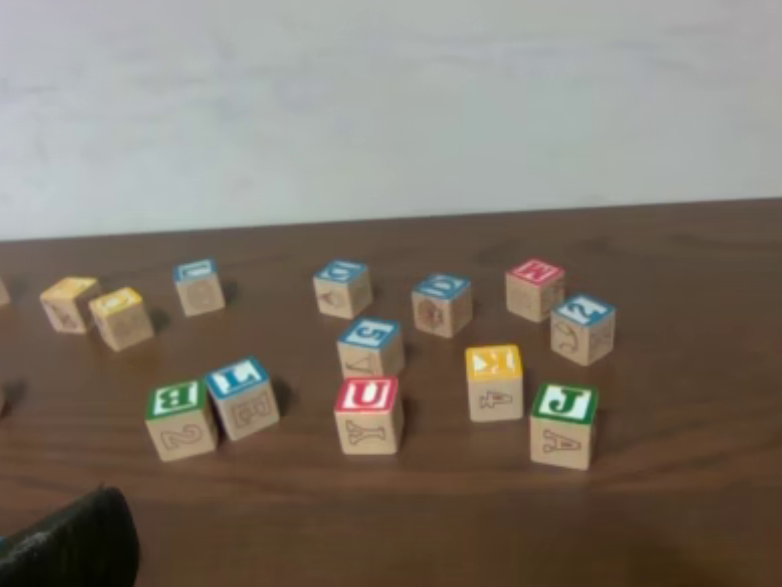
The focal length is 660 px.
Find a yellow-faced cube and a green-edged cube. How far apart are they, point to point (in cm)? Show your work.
Yellow-faced cube: pixel (121, 314), depth ≈ 44.7 cm
Green-edged cube: pixel (177, 415), depth ≈ 34.4 cm
Offset across the image ≈ 9.8 cm
Depth offset = 44.7 - 34.4 = 10.3 cm
Distance = √(offset across the image² + depth offset²) = √(9.8² + 10.3²) = 14.2 cm
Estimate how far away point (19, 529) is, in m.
0.324
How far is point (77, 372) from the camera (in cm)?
44.1
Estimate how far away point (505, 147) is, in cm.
60.6
